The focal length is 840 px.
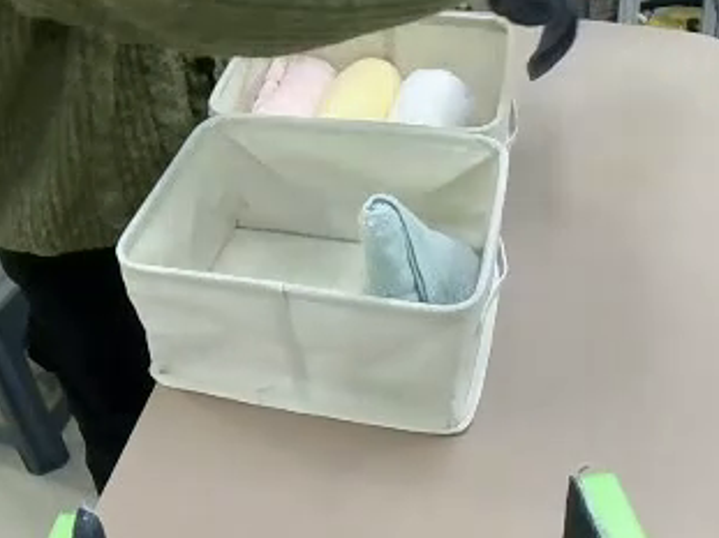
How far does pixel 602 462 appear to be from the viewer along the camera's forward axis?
0.631 metres

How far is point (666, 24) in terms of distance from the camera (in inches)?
106.44

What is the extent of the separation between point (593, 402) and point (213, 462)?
31.2 cm

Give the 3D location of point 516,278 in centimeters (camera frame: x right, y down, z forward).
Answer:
(14.9, 0.8, 78.3)

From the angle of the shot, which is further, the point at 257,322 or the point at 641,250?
the point at 641,250

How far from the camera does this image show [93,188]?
30.40 inches

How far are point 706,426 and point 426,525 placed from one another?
0.251 m

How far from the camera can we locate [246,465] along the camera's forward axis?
63.8 centimetres

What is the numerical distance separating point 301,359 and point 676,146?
559mm

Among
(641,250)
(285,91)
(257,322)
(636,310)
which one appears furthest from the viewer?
(285,91)

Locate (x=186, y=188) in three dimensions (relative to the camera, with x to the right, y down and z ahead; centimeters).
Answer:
(-15.1, -7.1, 72.1)

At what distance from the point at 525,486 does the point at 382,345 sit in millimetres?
158

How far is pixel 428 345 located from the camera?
586 millimetres

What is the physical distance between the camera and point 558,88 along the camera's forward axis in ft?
3.384

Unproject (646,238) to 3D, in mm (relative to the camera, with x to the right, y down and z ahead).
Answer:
(292, -30, 819)

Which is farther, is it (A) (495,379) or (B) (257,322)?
(A) (495,379)

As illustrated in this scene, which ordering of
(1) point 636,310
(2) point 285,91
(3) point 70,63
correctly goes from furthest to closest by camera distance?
(2) point 285,91
(1) point 636,310
(3) point 70,63

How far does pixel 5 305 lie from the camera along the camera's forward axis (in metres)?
1.465

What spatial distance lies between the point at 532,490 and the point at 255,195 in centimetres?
38.9

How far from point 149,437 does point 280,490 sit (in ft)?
0.399

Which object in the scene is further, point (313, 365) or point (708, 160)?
point (708, 160)

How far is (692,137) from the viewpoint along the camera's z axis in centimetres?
94.8

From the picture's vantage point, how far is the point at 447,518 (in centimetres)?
59.9
